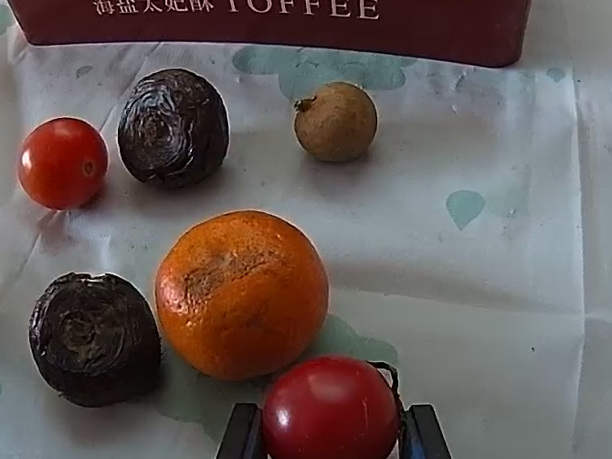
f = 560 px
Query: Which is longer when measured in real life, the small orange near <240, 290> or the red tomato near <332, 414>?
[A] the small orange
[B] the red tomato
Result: A
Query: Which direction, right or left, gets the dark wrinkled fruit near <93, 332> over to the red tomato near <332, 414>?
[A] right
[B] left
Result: A
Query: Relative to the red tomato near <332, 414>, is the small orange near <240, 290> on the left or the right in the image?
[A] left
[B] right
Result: A
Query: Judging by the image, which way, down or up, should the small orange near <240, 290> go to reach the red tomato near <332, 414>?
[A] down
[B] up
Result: A
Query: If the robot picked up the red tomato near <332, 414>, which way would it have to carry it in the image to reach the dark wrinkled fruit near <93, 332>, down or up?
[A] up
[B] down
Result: A
